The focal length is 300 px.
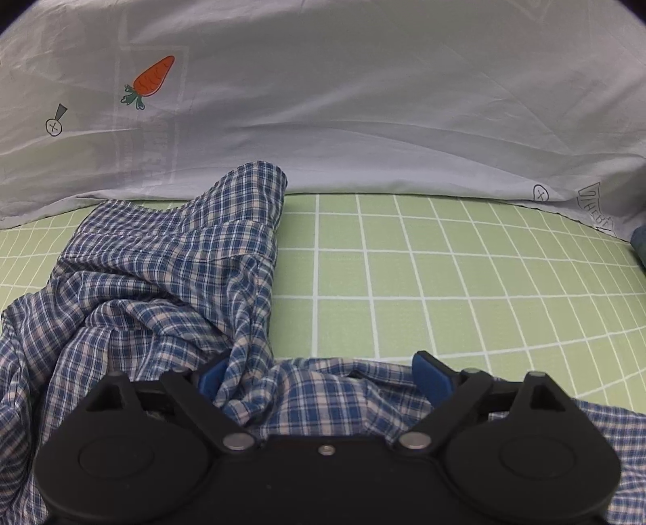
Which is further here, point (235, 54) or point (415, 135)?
point (415, 135)

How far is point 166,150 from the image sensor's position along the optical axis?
260 mm

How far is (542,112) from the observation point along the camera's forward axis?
0.239 meters

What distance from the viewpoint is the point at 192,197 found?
0.895 ft

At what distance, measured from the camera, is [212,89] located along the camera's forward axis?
0.742 feet

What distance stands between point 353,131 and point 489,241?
0.565 ft

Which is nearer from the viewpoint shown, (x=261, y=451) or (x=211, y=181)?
(x=261, y=451)

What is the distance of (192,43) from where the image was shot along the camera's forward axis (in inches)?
7.24

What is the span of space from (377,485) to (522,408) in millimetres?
45

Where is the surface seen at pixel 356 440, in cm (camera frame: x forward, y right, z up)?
(5.7, 0.6, -3.4)

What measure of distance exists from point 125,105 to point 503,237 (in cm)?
40.2

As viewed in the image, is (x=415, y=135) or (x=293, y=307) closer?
(x=293, y=307)

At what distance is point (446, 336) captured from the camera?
0.628 feet

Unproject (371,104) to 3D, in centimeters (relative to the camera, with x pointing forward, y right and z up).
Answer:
(25.8, 4.0, 17.1)

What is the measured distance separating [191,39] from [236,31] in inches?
1.65

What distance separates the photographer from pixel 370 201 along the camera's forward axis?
0.285 metres

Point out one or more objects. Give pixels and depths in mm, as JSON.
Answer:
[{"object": "grey fabric", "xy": [363, 101], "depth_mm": 254}, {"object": "shirt", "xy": [162, 283], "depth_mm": 168}]

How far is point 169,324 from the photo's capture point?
0.509ft
